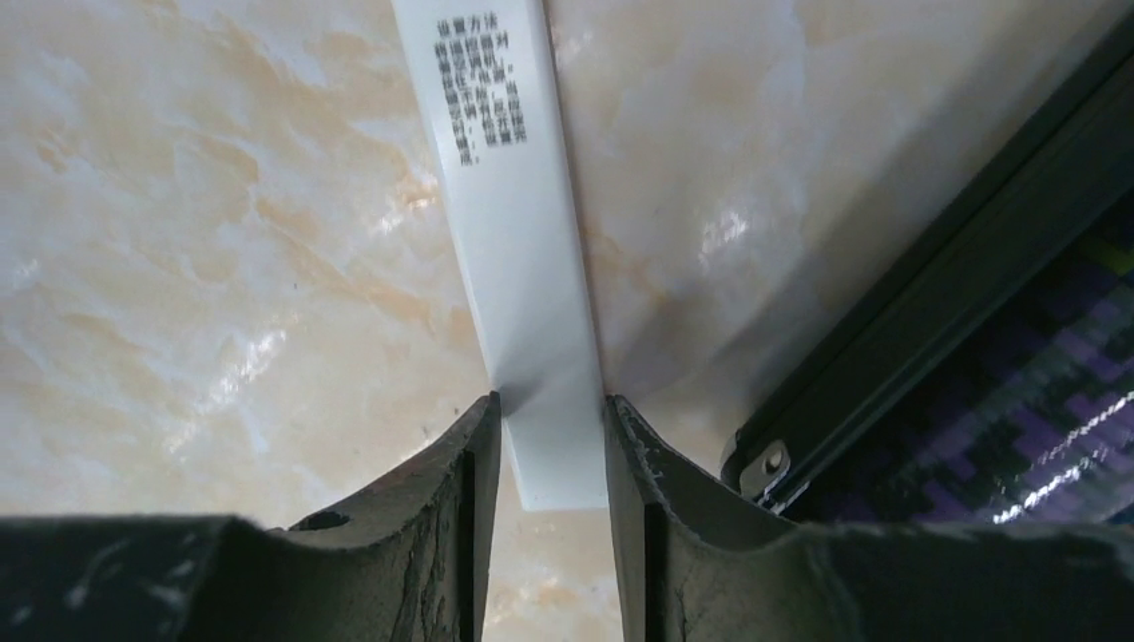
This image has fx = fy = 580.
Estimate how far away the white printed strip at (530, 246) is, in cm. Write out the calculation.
Real span ≈ 2.8 cm
Edges: (459, 262), (578, 237)
Apparent span = √((578 - 459)² + (262 - 237)²) = 122 px
Depth = focal length · real span / apparent span = 580 · 2.8 / 122 = 13.3 cm
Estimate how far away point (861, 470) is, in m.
0.116
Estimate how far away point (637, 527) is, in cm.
8.4
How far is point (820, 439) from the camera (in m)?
0.114
